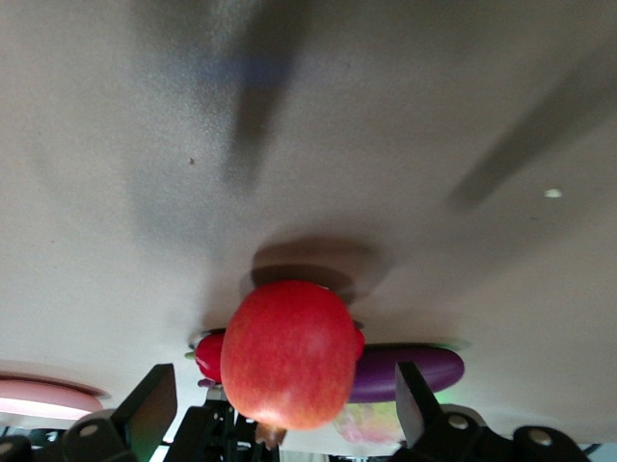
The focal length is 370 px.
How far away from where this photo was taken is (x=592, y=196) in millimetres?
143

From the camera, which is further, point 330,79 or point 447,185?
point 447,185

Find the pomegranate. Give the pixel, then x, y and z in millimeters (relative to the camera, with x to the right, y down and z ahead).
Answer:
(290, 351), at (-10, 56, 175)

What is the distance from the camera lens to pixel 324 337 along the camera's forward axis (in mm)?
180

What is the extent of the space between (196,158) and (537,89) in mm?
113

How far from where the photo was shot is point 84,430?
10.2cm

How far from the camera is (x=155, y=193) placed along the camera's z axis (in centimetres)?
15.7

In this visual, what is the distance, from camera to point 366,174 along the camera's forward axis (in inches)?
5.52

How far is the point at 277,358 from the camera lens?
17.5 cm

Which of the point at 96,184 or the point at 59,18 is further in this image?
the point at 96,184

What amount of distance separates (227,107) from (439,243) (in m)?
0.114

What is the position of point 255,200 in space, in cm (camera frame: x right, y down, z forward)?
(-2.3, -1.3, 15.7)

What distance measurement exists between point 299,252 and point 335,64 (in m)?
0.104

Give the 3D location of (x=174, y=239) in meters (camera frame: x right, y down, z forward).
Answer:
(-0.068, 0.003, 0.185)

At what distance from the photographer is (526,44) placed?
9.7 cm

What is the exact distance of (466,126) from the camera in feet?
0.391

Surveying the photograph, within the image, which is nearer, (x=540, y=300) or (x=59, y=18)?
(x=59, y=18)

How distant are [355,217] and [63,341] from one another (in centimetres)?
32.9
